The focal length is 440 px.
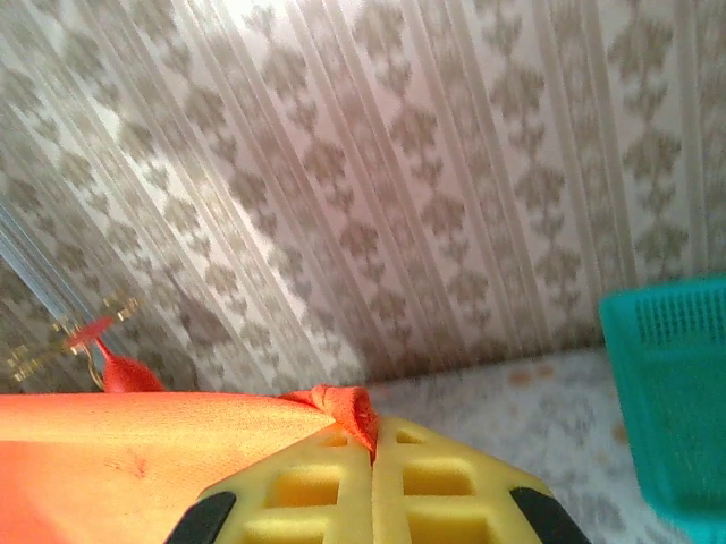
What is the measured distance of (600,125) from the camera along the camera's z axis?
0.56m

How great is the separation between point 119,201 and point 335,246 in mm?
390

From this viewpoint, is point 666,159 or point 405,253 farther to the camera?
point 405,253

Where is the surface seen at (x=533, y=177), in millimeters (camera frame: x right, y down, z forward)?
(233, -131, 615)

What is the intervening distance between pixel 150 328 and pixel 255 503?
967 millimetres

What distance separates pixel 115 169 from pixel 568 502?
0.83 metres

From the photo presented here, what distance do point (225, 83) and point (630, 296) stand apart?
2.161ft

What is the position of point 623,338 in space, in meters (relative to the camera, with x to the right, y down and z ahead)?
(0.356, 0.092, 0.609)

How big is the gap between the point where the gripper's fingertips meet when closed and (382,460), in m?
0.02

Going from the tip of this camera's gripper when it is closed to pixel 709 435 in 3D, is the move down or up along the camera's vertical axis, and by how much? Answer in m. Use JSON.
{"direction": "down", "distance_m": 0.162}

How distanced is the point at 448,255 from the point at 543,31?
0.33m

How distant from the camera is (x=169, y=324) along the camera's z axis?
0.90m

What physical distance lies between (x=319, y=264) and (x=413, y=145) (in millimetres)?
259

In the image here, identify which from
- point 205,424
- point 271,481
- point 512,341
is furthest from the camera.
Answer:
point 512,341

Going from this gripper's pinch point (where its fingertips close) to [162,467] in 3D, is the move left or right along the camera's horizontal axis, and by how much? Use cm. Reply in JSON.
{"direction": "left", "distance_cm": 5.5}

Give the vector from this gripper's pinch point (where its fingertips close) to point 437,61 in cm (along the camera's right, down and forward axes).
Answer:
(9.0, -30.4, 47.0)

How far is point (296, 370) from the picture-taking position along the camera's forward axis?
0.90 metres

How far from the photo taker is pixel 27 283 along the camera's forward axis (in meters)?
0.85

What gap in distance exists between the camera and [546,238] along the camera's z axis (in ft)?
2.15

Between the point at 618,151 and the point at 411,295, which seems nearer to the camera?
the point at 618,151

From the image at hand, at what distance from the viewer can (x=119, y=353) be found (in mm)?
980

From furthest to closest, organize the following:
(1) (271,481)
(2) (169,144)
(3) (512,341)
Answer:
(3) (512,341) → (2) (169,144) → (1) (271,481)

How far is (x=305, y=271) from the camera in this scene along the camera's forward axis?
2.529ft

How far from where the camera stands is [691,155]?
1.844 feet

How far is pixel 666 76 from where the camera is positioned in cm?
52.3

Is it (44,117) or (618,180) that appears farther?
(44,117)

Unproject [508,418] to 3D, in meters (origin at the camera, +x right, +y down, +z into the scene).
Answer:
(0.216, 0.224, 0.670)
